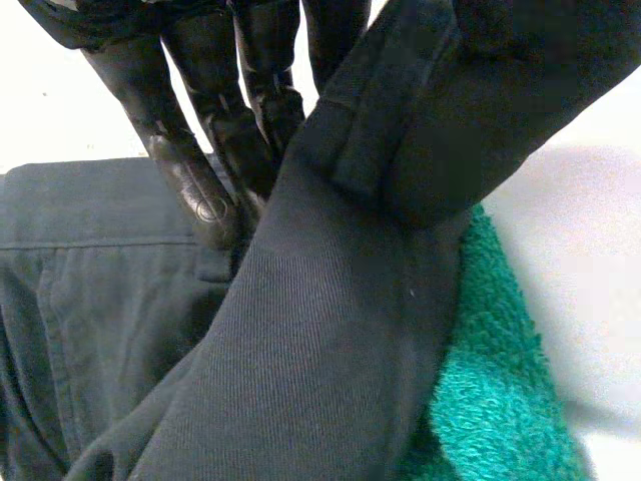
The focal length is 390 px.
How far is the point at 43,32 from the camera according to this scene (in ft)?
1.351

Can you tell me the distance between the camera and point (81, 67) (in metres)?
0.417

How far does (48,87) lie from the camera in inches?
15.91

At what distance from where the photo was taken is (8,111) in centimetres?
39.0

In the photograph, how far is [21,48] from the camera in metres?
0.403

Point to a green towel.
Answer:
[491, 392]

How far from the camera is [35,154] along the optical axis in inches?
15.39
